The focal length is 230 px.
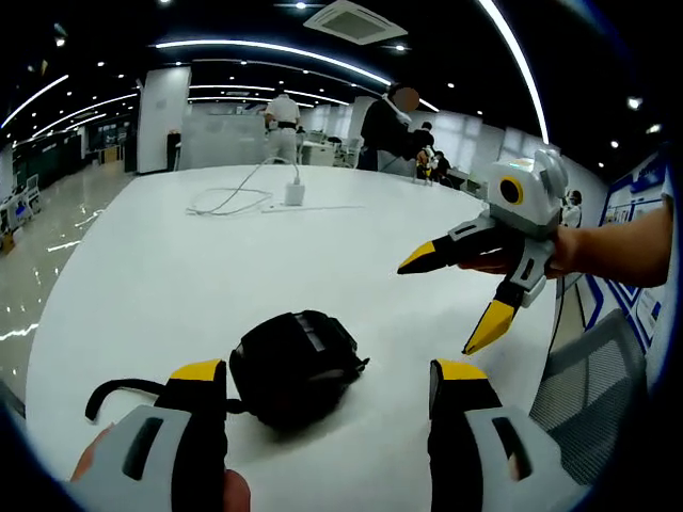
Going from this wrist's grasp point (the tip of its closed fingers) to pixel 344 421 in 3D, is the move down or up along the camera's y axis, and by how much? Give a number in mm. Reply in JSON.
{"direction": "down", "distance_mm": 72}

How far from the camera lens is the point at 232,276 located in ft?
0.899

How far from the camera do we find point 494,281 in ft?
1.297

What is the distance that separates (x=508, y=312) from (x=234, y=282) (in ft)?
0.942

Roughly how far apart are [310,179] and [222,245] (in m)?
0.558

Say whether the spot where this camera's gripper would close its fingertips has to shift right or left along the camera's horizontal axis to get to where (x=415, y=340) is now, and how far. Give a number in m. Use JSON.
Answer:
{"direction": "right", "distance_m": 0.089}

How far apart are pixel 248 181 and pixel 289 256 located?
18.28 inches

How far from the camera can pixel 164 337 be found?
171 millimetres

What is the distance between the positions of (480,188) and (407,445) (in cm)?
490.5

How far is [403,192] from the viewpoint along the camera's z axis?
3.075 feet

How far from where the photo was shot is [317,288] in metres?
0.287

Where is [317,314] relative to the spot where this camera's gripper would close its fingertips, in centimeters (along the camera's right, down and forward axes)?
(-1.5, -2.3, 2.7)

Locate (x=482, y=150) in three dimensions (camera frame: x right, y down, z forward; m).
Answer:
(3.684, -2.711, 4.257)

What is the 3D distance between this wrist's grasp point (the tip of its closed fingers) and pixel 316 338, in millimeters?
21

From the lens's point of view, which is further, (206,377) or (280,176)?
(280,176)

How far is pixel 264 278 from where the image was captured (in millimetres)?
284

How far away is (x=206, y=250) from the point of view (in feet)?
1.026

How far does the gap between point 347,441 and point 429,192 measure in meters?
1.207

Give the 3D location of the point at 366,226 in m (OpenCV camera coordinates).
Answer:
(0.070, -0.074, 0.498)

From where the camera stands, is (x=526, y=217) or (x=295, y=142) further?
(x=295, y=142)

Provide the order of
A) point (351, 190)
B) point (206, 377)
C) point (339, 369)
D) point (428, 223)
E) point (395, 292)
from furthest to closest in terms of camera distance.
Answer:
point (351, 190)
point (428, 223)
point (395, 292)
point (339, 369)
point (206, 377)

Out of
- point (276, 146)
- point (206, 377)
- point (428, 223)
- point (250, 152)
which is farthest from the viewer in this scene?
point (276, 146)

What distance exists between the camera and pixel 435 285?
343 mm

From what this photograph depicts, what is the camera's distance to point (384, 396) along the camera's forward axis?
0.565ft

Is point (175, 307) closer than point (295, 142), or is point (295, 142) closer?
point (175, 307)

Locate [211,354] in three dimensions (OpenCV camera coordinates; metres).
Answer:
(-0.115, 0.089, 0.175)

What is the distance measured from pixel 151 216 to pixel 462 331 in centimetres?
62.7
